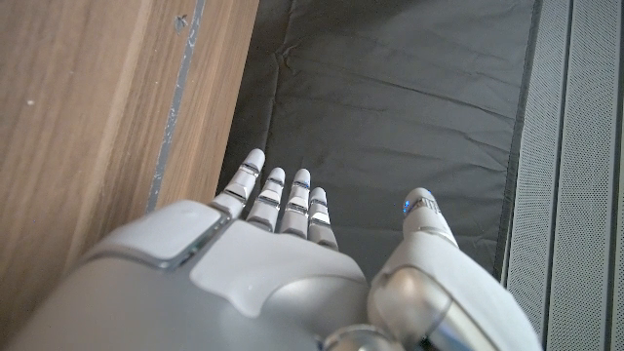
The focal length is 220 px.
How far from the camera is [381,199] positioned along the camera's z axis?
23.00 inches

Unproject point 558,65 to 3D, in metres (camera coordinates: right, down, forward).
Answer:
(0.875, -0.392, 0.783)

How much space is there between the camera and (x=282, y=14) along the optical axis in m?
0.55

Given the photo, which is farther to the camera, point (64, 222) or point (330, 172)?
point (330, 172)

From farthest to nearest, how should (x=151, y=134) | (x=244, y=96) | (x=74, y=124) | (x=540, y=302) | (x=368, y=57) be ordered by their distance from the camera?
(x=540, y=302), (x=368, y=57), (x=244, y=96), (x=151, y=134), (x=74, y=124)

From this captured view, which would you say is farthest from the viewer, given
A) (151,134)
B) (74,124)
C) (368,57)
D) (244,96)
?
(368,57)

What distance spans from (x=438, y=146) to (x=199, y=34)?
617 mm

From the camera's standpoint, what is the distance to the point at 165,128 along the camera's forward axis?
229mm

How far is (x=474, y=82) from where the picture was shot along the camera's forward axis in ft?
2.15

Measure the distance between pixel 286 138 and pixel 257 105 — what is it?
10.0cm

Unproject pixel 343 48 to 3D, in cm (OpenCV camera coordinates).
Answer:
(7.4, -33.2, 57.7)

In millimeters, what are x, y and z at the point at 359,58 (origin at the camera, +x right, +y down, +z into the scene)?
(117, -309, 583)

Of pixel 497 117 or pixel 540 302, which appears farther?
pixel 540 302

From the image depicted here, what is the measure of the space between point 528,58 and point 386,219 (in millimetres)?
700

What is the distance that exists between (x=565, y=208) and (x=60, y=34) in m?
1.49

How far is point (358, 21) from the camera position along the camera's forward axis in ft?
1.94

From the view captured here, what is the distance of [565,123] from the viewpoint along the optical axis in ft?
2.88

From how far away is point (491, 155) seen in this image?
66.8 centimetres

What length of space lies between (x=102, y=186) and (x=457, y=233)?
0.76 m

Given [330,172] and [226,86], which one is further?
[330,172]

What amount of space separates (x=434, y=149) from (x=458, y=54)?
28.5cm

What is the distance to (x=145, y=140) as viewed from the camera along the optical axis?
0.20m

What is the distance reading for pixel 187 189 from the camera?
0.32 m
